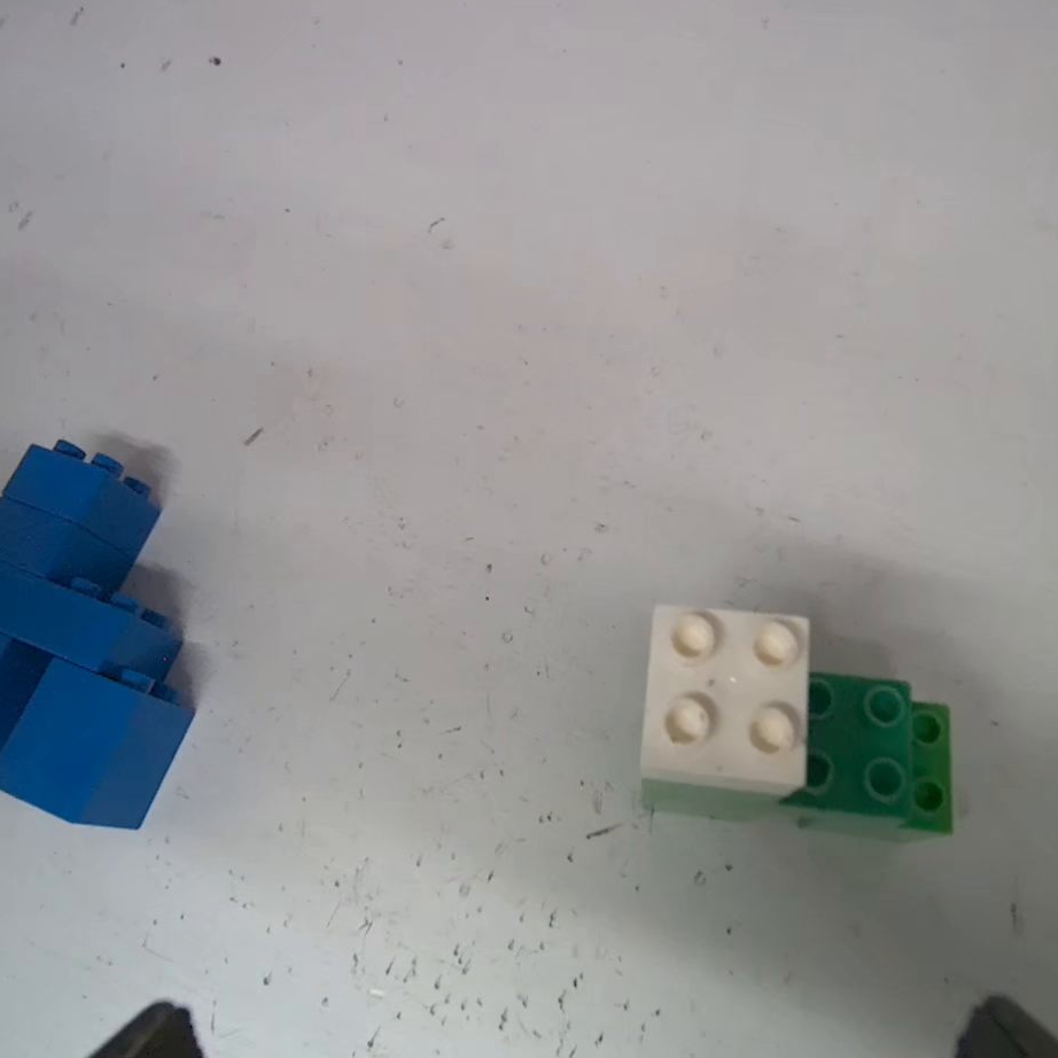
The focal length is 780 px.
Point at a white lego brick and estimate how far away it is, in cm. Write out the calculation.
Position in the image: (728, 662)
Edges: (720, 787), (735, 611)
Apparent span = √((735 - 720)² + (787 - 611)²) = 177 px
Physical span ≈ 3.3 cm
Distance from the camera = focal length · physical span / apparent span = 780 · 3.3 / 177 = 14.5 cm
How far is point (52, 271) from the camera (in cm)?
32.8
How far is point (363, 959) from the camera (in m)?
0.23
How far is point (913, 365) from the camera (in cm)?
28.3
